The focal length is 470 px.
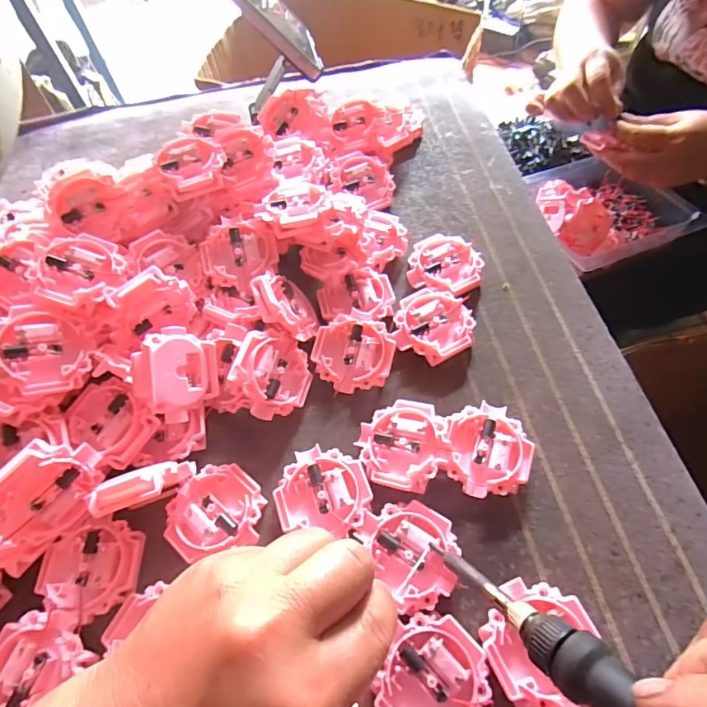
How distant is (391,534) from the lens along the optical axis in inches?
9.90

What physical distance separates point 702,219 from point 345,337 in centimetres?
51.9

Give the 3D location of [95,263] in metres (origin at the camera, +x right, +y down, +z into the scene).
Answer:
(-0.159, -0.056, 0.289)

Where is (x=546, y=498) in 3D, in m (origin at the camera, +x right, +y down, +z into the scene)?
(0.111, 0.083, 0.268)

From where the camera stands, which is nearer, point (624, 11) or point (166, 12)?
point (624, 11)

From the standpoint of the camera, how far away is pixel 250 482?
269mm

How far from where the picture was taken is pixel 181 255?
1.061ft

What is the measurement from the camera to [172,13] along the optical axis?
6.761 ft

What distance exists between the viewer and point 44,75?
0.903 m

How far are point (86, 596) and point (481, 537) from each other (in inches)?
8.35

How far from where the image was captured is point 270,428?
29.5 cm

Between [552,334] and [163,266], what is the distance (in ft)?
0.881

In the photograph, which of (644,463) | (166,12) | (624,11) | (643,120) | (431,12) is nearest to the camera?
(644,463)

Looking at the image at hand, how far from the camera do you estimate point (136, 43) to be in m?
2.091

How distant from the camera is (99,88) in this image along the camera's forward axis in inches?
39.68

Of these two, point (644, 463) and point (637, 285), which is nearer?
point (644, 463)

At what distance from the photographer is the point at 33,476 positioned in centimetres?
24.0

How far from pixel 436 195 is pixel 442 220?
2.9cm

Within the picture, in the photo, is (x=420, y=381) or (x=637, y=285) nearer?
(x=420, y=381)

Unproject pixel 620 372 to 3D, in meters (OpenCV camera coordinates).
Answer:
(0.174, 0.012, 0.305)

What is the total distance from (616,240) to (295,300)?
1.380ft

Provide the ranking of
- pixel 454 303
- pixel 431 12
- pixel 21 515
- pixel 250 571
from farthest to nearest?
pixel 431 12 > pixel 454 303 > pixel 21 515 > pixel 250 571
